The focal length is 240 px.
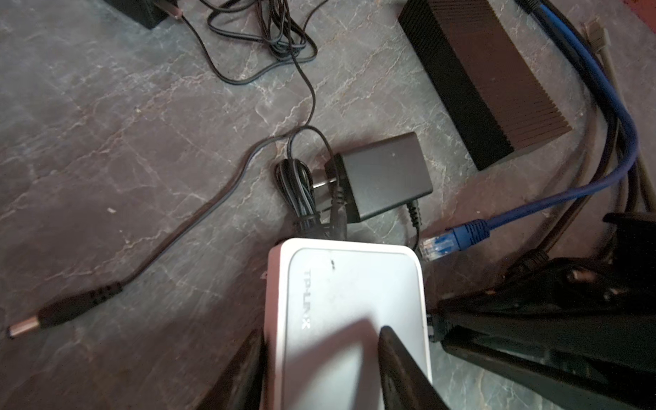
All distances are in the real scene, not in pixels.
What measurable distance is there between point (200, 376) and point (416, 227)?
132 mm

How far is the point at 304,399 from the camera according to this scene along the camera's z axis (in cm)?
8.0

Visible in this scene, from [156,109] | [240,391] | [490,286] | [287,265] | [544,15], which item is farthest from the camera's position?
[544,15]

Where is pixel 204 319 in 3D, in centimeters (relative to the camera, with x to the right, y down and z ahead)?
(-5.8, 5.0, 11.0)

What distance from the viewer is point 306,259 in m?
0.091

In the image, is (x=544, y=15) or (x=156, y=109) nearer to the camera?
(x=156, y=109)

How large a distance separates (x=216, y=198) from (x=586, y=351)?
0.171 m

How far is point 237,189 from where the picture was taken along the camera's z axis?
0.132 meters

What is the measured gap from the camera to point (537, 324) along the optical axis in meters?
0.101

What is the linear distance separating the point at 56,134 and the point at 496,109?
256 mm

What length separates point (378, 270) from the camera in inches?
4.05

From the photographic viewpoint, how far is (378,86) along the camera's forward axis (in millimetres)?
181

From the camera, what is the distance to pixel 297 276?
8.8 centimetres

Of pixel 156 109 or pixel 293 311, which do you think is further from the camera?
pixel 156 109

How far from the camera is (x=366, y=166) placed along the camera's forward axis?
126 mm

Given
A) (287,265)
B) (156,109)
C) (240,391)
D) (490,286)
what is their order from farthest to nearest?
1. (490,286)
2. (156,109)
3. (287,265)
4. (240,391)

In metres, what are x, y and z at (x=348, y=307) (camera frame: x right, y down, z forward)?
(0.008, 0.037, 0.094)

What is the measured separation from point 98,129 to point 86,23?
6.8 cm

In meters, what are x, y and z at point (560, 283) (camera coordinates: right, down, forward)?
(0.120, 0.038, 0.127)

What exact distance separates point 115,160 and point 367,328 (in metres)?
0.144

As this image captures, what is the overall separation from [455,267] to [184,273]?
0.505 feet

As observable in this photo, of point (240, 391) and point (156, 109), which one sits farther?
point (156, 109)

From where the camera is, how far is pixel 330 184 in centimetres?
13.8
